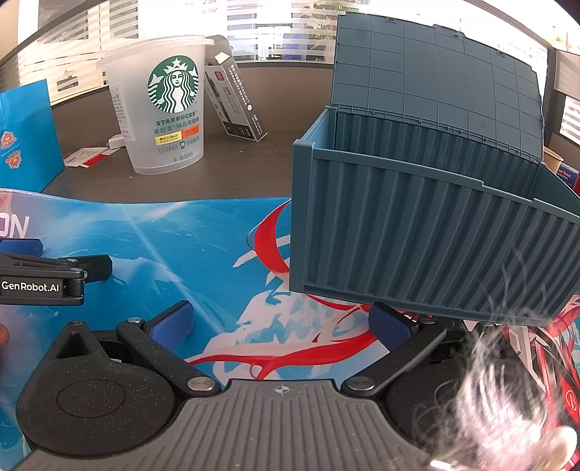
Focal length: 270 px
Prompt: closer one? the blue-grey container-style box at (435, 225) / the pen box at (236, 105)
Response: blue-grey container-style box

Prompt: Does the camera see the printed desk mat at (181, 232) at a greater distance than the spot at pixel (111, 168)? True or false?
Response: False.

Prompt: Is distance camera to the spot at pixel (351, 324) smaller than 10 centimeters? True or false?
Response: False.

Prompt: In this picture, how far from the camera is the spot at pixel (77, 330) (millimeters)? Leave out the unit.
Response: 71

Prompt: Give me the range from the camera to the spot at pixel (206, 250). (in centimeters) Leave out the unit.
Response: 20.5

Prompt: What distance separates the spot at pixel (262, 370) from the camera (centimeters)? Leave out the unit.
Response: 13.0

